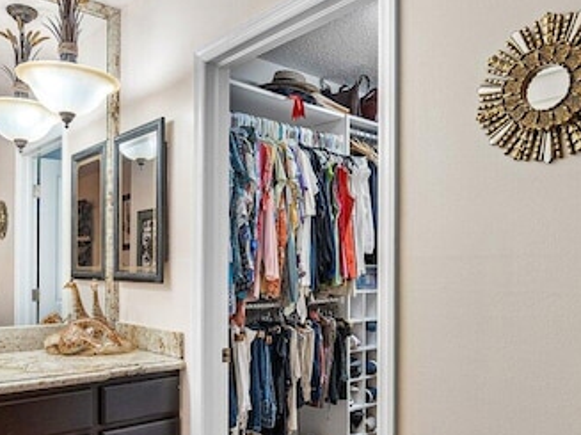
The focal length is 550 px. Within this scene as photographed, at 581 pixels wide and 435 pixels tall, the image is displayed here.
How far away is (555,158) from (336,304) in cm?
229

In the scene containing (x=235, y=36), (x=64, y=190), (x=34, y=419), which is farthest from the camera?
(x=64, y=190)

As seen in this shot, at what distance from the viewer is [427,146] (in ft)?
4.73

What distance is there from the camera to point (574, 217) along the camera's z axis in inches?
47.0

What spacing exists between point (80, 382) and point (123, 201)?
92 cm

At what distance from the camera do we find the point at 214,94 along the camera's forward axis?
7.30ft

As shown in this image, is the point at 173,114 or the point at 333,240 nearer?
the point at 173,114

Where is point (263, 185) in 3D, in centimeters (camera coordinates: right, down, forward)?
(-14, -15, 273)

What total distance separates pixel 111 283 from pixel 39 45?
112cm

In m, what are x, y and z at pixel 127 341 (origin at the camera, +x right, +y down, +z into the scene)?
(-0.74, 0.56, 2.35)

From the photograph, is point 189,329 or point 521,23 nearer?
point 521,23

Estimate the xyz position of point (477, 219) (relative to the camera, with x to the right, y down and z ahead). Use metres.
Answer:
(0.42, 0.01, 1.34)

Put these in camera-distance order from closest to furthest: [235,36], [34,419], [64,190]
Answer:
1. [34,419]
2. [235,36]
3. [64,190]

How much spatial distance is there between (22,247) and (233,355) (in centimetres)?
112

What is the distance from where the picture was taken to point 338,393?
10.4 feet

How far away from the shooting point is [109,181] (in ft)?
8.42

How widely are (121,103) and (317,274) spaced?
1.34 metres

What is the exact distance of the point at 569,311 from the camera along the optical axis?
3.88ft

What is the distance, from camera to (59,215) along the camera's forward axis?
2498mm

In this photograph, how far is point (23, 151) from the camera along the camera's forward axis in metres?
2.37

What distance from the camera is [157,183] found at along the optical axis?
2302mm

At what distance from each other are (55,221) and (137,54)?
0.86 m

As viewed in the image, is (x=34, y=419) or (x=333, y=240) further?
(x=333, y=240)
